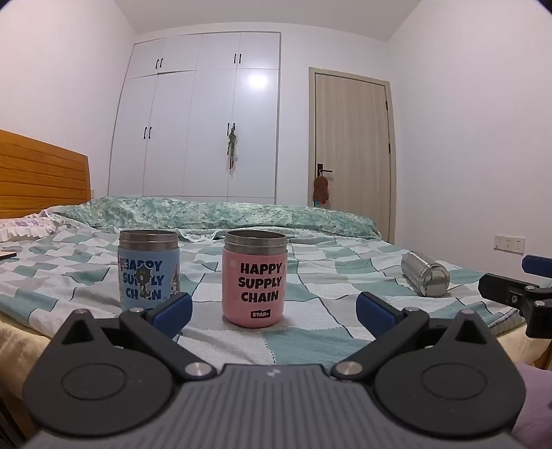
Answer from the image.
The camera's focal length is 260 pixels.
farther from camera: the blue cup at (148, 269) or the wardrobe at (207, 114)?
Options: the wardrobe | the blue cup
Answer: the wardrobe
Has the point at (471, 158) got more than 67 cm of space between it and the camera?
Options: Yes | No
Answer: Yes
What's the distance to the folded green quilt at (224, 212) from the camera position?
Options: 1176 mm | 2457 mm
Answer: 1176 mm
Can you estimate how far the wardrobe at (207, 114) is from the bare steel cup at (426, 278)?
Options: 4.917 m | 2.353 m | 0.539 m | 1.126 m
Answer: 2.353 m
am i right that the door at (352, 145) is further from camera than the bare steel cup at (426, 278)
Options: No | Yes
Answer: Yes
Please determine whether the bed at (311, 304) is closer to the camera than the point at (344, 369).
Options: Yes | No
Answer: No
